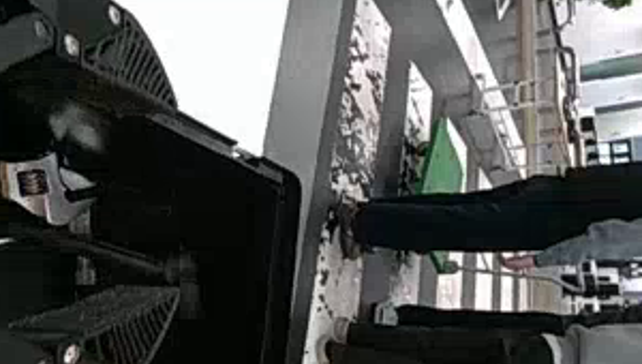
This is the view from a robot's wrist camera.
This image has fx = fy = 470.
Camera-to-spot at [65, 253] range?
Depth: 35.8 cm.
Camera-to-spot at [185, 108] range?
Depth: 47.9 cm.
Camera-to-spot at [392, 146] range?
Depth: 274.0 cm.
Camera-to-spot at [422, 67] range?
Depth: 326.2 cm.
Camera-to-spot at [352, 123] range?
Depth: 233.7 cm.
